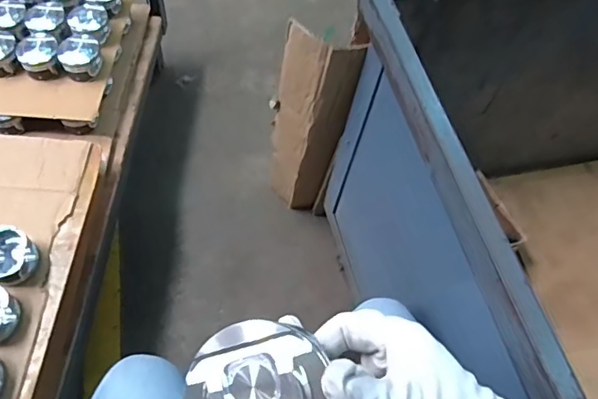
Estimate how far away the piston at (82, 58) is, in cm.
105.3
